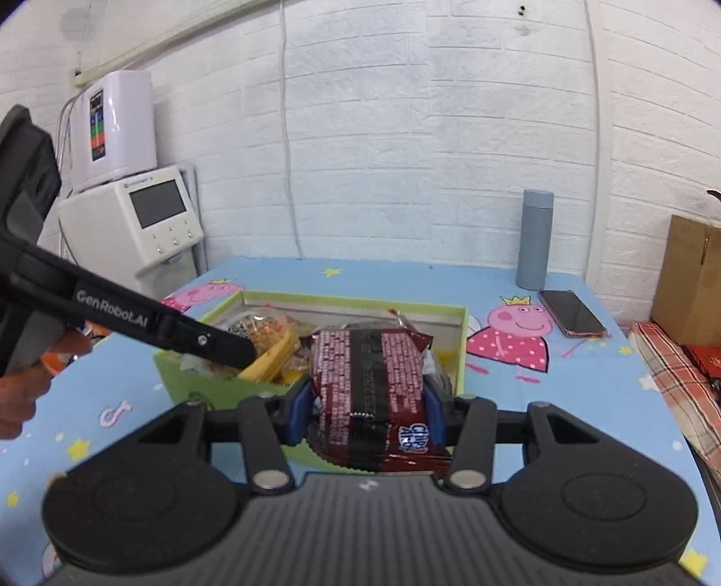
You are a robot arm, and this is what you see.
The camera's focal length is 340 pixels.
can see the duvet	no
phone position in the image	(570,313)
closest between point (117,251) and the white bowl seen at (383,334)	not visible
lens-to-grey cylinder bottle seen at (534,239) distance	0.550m
